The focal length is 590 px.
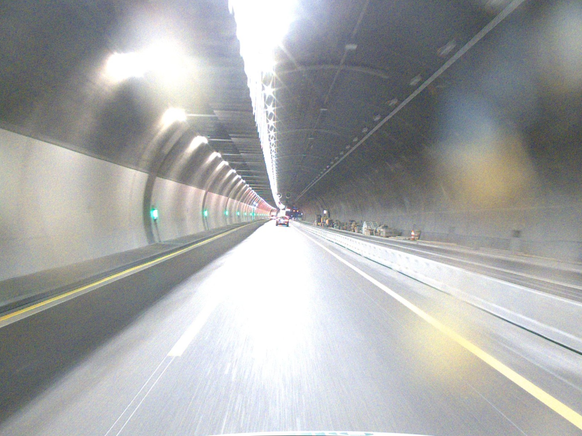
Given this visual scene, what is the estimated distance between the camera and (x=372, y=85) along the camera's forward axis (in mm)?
29750

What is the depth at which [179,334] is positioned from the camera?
7452 millimetres

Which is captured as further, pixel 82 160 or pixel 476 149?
pixel 476 149

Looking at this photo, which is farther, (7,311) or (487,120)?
(487,120)

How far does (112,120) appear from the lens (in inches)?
708

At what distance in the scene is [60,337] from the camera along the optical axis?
7343 mm

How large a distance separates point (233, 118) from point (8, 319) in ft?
56.3

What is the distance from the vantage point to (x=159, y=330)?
25.5 feet

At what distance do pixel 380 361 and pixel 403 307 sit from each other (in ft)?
11.8

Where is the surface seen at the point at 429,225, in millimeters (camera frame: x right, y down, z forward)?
(10023, 497, 42410)

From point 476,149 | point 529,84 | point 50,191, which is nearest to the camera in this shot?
point 50,191

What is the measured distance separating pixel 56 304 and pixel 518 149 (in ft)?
66.3

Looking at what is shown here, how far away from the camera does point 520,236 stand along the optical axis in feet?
86.8

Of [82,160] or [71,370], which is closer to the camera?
[71,370]

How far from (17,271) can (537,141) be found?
18699mm

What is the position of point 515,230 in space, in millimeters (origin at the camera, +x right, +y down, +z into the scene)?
(10462, 539, 27289)

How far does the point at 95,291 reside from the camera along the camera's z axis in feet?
38.0

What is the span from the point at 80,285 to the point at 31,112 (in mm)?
3765

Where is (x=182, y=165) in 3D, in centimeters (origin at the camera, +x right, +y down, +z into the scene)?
(-589, -269, 3182)

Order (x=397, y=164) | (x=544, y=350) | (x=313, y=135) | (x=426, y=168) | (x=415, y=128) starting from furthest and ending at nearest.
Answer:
(x=313, y=135) > (x=397, y=164) > (x=426, y=168) > (x=415, y=128) > (x=544, y=350)

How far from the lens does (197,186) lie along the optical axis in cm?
4055

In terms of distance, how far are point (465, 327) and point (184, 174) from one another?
27.4 metres

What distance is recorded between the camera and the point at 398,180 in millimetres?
48490
